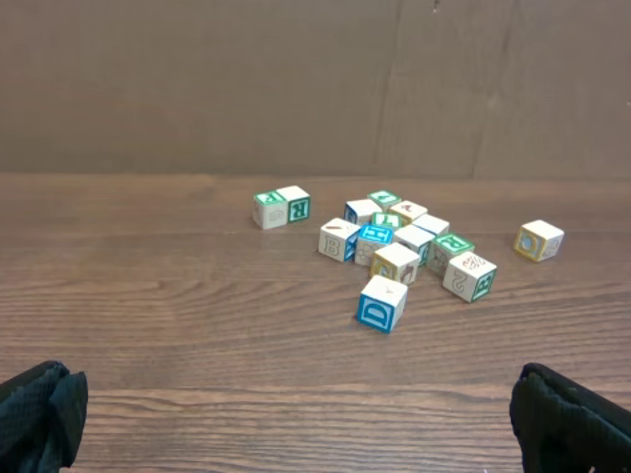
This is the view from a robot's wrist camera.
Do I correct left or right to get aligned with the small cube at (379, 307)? right
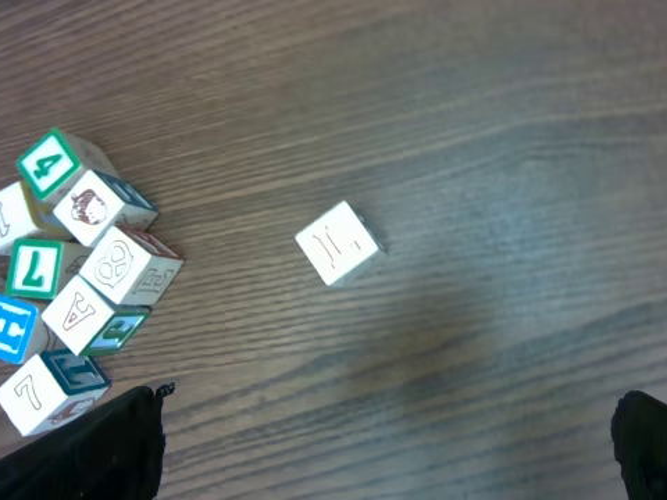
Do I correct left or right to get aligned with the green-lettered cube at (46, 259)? left
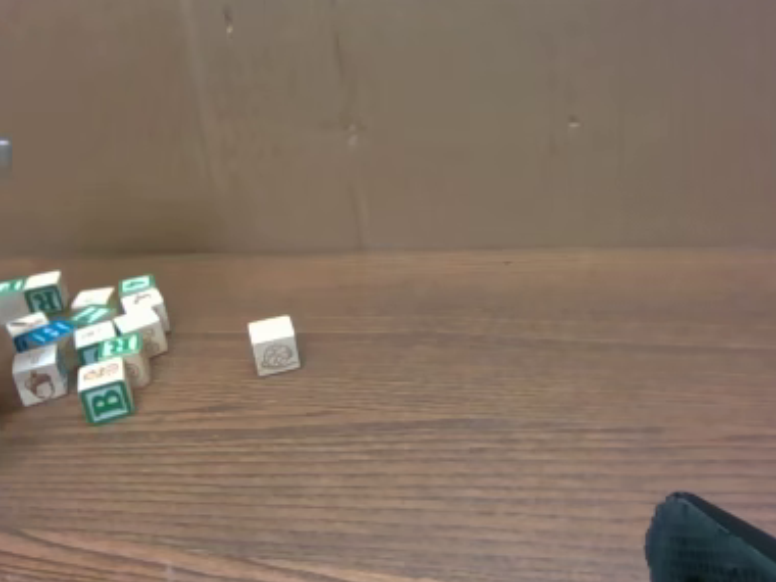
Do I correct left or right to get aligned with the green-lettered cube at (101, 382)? left
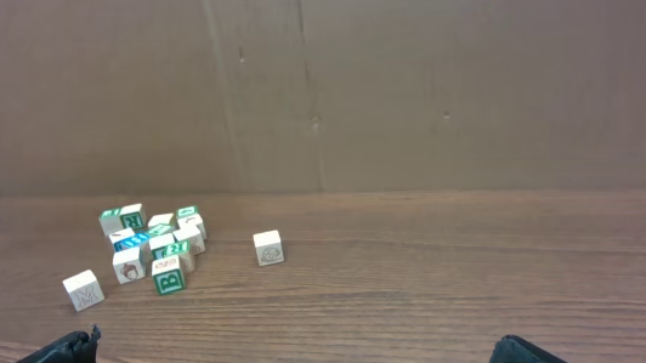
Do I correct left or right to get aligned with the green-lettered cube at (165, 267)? left
